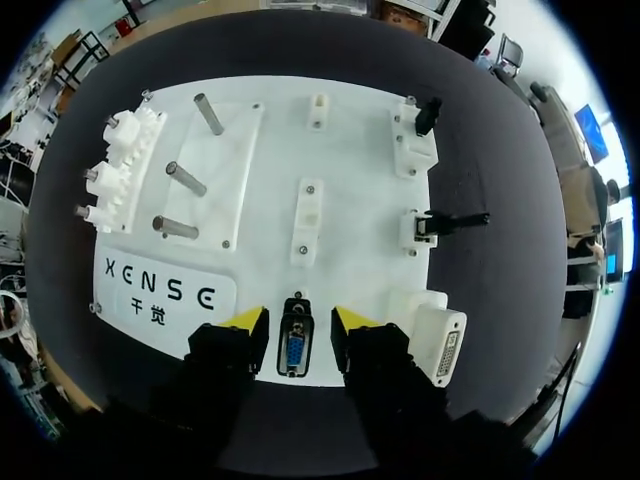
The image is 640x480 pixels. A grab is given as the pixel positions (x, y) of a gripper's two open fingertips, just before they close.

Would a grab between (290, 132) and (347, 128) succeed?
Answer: No

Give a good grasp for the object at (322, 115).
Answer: [[295, 113], [339, 115]]

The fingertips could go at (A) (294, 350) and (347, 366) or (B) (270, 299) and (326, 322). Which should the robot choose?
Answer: B

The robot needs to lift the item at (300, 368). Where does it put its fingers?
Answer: [[261, 322], [326, 330]]

